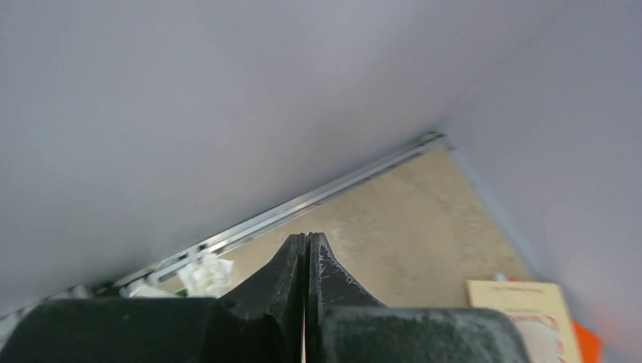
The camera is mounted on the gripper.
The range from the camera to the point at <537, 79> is 0.540m.
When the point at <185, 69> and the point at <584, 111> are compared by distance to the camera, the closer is the point at <185, 69>.
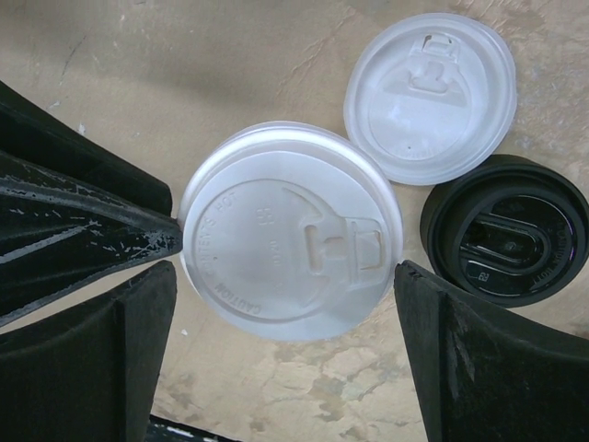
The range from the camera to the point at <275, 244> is 0.147m.
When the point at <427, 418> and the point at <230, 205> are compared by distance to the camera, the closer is the point at <427, 418>.
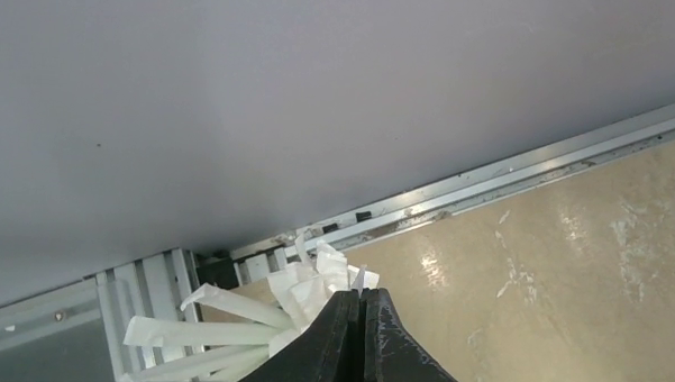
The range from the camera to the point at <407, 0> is 0.207m.
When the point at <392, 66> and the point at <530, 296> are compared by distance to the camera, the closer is the point at <392, 66>.
